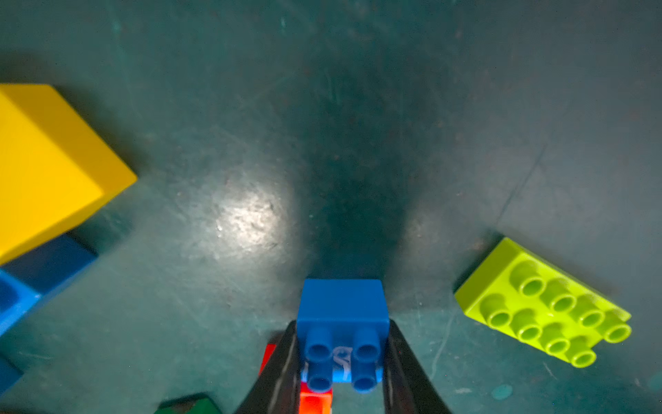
| width across the blue brick located at (343,322) (millimeters) | 30 |
| range to the yellow brick located at (63,174) (millimeters) | 61 |
